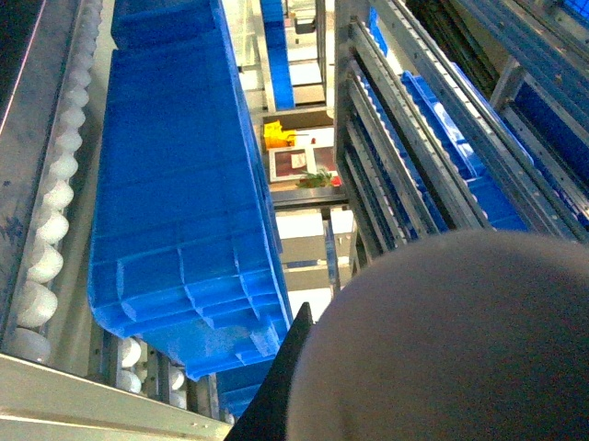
(1) Pixel [361, 48] nearer to the lens than pixel [63, 73]?
Solution: No
(2) Along the viewing direction, how far away is pixel [90, 294]? A rough figure will do. Spell it out.
Solution: Thirty-one centimetres
(3) Pixel [177, 175] or pixel [471, 319]: which one is nearer the camera?
Solution: Pixel [471, 319]
